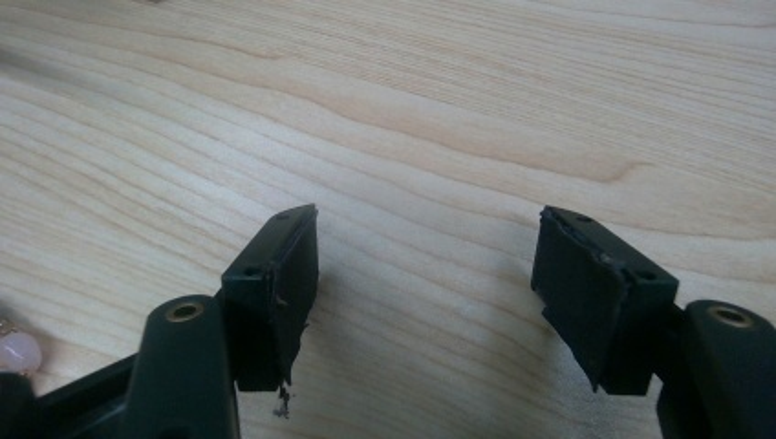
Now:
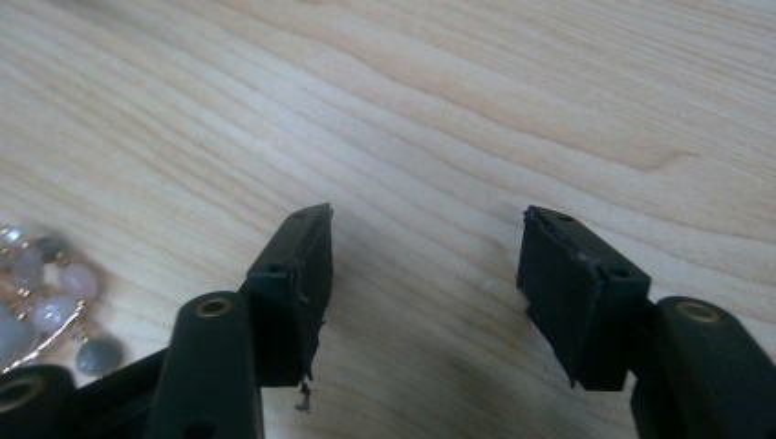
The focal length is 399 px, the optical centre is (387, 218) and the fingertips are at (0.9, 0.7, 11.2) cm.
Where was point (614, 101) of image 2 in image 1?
[566, 122]
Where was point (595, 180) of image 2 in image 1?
[560, 195]
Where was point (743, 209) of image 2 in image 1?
[705, 210]
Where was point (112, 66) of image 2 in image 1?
[70, 129]
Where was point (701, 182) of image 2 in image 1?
[660, 188]
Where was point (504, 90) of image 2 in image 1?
[461, 121]
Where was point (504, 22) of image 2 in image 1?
[454, 61]
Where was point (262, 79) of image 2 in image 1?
[223, 129]
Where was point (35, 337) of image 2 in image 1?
out of view
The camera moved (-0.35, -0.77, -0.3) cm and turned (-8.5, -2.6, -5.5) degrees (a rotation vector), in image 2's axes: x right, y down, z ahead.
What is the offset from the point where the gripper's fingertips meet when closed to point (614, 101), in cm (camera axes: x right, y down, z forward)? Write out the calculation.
Same point in image 1: (566, 122)
Lens distortion: small
Without the rotation = (566, 122) rotated by (8.5, 2.6, 5.5) degrees = (609, 74)
Disparity in y = 74 - 101 = -27 px
Pixels from centre = 74 - 218 = -144 px
Depth = (focal length * move down - pixels from centre * move ahead) / disparity = (399 * (-0.77) - (-144) * (-0.3)) / (-27) = (-307.23 - 43.2) / (-27) = -350.43 / (-27) = 13.0 cm
Right of the camera = (x - centre x) * depth / focal length = (614 - 387) * 13.0 / 399 = 7.4 cm
Down from the camera = (y - centre y) * depth / focal length = (101 - 218) * 13.0 / 399 = -3.8 cm
From the fingertips = (right, down, depth) - fingertips = (7.4, -3.8, 13.0) - (0.9, 0.7, 11.2) = (6.5, -4.5, 1.8) cm
Between the fingers? no
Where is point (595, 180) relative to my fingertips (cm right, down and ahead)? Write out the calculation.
Same point in image 1: (560, 195)
Lens distortion: small
Without the rotation = (560, 195) rotated by (8.5, 2.6, 5.5) degrees = (590, 152)
Disparity in y = 152 - 180 = -28 px
Pixels from centre = 152 - 218 = -66 px
Depth = (focal length * move down - pixels from centre * move ahead) / disparity = (399 * (-0.77) - (-66) * (-0.3)) / (-28) = (-307.23 - 19.8) / (-28) = -327.03 / (-28) = 11.7 cm
Right of the camera = (x - centre x) * depth / focal length = (595 - 387) * 11.7 / 399 = 6.1 cm
Down from the camera = (y - centre y) * depth / focal length = (180 - 218) * 11.7 / 399 = -1.1 cm
From the fingertips = (right, down, depth) - fingertips = (6.1, -1.1, 11.7) - (0.9, 0.7, 11.2) = (5.2, -1.8, 0.5) cm
Between the fingers? no
